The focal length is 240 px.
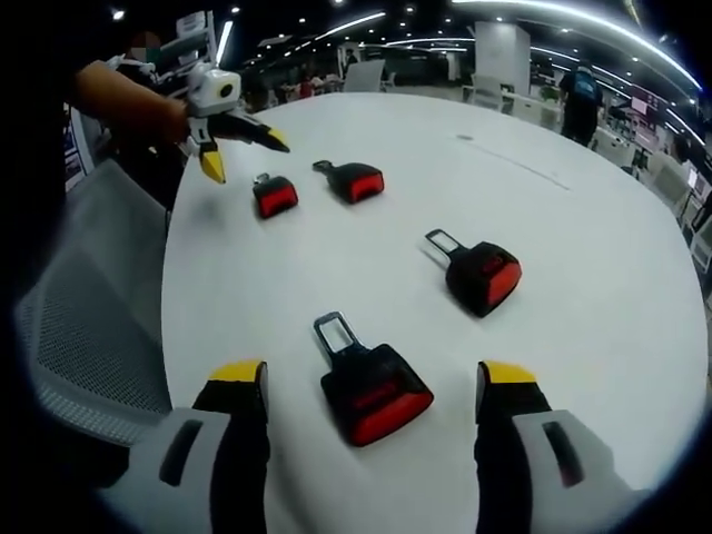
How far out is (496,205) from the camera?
251 mm

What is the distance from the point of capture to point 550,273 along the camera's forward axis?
0.564 feet

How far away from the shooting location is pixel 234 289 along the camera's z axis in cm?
19.8

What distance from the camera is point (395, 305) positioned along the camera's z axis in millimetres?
172

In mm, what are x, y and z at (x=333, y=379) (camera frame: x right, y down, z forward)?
(-16, 63, 115)

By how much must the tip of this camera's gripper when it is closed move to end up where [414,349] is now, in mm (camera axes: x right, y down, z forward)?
(29, -4, 20)

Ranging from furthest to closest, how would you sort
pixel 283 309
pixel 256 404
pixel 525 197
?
1. pixel 525 197
2. pixel 283 309
3. pixel 256 404

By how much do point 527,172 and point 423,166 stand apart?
0.649ft

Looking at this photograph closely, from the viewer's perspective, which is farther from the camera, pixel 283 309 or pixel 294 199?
pixel 294 199

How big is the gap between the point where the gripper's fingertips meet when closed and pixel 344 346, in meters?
0.032

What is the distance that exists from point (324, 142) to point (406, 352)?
0.480 m

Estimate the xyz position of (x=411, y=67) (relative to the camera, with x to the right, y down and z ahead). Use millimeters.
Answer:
(1130, -4660, 4094)

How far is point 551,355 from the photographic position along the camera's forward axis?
0.399 feet

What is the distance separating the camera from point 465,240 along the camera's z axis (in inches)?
8.38

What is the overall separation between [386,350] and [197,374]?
5.98 inches

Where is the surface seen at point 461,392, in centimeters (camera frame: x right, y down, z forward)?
(6.0, 8.0, 12.1)

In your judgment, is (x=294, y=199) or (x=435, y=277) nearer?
(x=435, y=277)

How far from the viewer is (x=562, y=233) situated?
0.208m

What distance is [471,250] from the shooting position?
169mm

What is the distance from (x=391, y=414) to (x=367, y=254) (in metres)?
0.142

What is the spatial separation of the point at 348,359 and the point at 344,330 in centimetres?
3.9

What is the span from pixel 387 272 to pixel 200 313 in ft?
0.590

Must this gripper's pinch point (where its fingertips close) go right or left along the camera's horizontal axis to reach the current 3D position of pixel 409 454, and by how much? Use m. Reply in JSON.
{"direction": "right", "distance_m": 0.022}

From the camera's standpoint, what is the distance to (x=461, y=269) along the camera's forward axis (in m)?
0.160

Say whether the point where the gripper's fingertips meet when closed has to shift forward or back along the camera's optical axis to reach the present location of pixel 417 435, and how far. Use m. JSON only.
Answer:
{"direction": "back", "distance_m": 0.020}

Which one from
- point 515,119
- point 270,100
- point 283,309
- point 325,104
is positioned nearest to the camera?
point 283,309

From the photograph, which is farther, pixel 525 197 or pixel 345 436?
pixel 525 197
